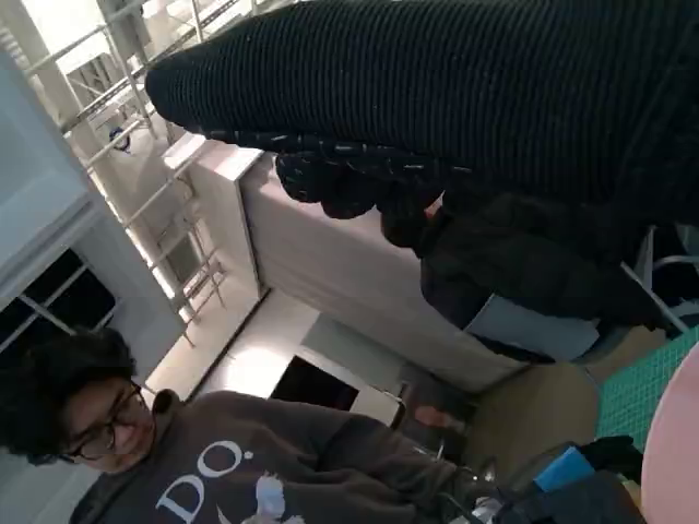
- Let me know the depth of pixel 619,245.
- Roughly 4.0 feet.
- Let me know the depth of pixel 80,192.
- Roughly 6.6 feet.
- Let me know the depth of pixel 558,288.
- Roughly 3.9 feet.
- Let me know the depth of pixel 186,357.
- Roughly 14.6 feet.
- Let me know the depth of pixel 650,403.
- Roughly 1.5 feet.
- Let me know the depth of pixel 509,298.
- Roughly 4.2 feet.
